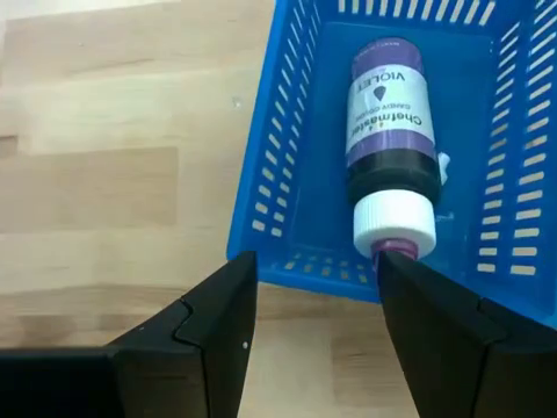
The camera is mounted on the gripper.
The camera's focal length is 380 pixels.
(1) Determine whether the blue slatted basket at (281, 175) is located at a distance greater than 30 cm from the camera. Reply YES or NO.
Solution: NO
(2) How far back from the lens is pixel (189, 139) in cm?
Solution: 21.1
(3) Say how far the white cap at (395, 218) is from the blue slatted basket at (281, 175). Report lengths in cm.
Solution: 6.1
(4) In this picture, how far from the camera is the white cap at (395, 218) in cm?
Solution: 12.6
